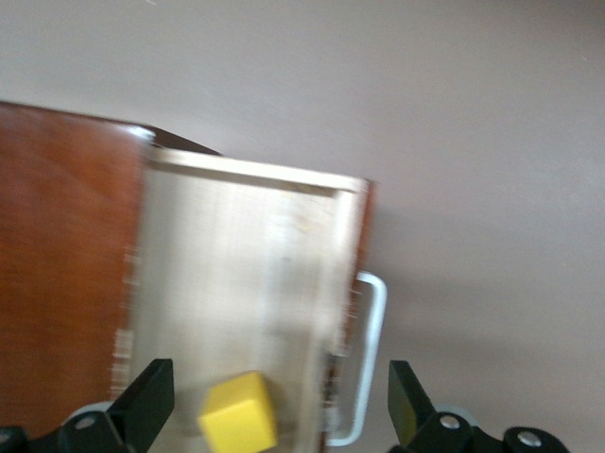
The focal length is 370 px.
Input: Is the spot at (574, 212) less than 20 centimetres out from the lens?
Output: no
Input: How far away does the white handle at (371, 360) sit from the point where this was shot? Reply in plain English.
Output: It's roughly 33.0 centimetres from the lens.
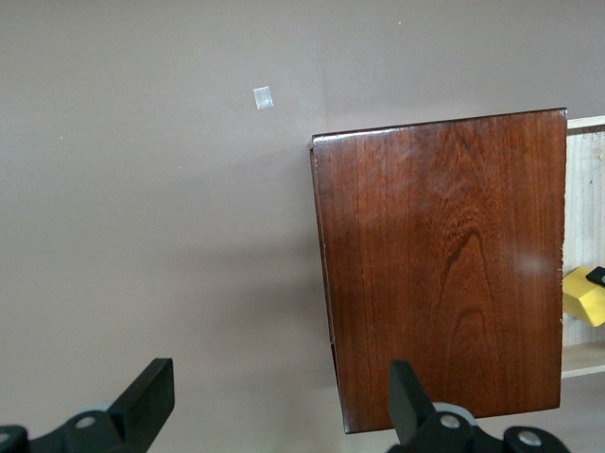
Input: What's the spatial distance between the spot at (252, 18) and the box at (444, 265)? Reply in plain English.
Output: ~43.9 centimetres
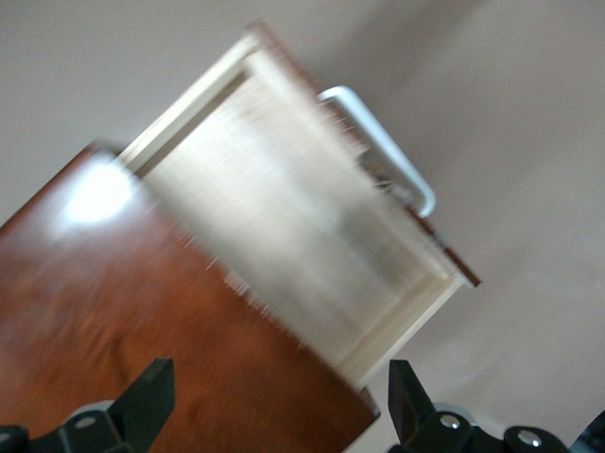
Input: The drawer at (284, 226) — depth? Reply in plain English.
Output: It's 39.3 centimetres away.
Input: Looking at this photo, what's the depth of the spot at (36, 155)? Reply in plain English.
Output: Roughly 44.7 centimetres.
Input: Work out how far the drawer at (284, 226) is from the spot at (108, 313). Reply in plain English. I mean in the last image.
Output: ~18.4 centimetres
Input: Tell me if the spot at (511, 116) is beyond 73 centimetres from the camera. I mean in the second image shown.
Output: no
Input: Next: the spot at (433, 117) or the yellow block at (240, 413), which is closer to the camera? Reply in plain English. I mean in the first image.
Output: The yellow block at (240, 413) is nearer.
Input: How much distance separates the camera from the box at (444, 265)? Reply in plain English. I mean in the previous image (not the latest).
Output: Around 38.9 centimetres.
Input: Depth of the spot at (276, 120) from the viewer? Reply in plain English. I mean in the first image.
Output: It's roughly 44.0 centimetres from the lens.
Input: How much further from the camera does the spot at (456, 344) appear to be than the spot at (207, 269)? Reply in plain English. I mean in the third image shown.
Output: by 29.6 centimetres
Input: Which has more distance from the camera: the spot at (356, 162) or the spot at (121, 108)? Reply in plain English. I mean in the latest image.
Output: The spot at (121, 108) is further.
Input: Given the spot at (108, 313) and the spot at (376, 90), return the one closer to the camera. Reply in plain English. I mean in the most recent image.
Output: Pretty sure it's the spot at (108, 313).
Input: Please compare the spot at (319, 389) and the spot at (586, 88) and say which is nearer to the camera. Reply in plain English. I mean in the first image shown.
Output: I'd say the spot at (319, 389).
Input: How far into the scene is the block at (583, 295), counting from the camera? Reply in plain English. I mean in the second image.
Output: Estimated at 45.3 centimetres.
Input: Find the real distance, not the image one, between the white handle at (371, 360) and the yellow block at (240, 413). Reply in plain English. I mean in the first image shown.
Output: 12.3 centimetres
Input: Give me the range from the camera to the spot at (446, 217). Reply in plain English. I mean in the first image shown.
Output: Looks like 45.6 centimetres.
